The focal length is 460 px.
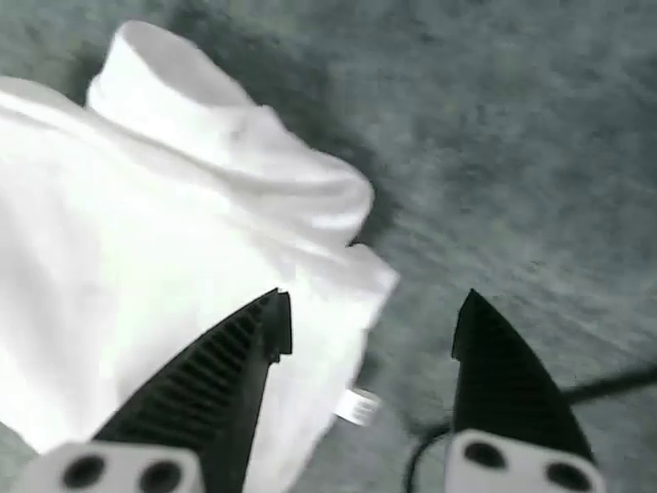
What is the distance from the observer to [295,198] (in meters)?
0.139

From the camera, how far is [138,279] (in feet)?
0.516

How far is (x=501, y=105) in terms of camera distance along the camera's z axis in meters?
0.129

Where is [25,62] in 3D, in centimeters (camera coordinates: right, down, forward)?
(-10.8, -6.4, 16.9)

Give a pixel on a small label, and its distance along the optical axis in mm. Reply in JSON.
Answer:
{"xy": [356, 408], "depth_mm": 165}

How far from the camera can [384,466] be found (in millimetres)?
189

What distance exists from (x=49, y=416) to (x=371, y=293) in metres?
0.119

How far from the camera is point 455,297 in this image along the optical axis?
6.01 inches

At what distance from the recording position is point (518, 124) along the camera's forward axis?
130 millimetres

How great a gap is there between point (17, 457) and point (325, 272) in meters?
0.252

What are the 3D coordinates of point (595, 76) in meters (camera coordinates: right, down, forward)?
(0.070, -0.042, 0.121)

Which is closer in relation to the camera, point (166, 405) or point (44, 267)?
point (166, 405)

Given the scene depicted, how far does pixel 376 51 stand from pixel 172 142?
0.065 m

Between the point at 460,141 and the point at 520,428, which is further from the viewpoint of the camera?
the point at 460,141

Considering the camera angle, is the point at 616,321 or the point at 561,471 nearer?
the point at 561,471

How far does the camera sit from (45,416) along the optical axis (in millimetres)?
160

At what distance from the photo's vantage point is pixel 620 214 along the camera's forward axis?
0.428 ft

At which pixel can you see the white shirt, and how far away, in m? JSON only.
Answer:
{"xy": [134, 258], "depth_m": 0.155}
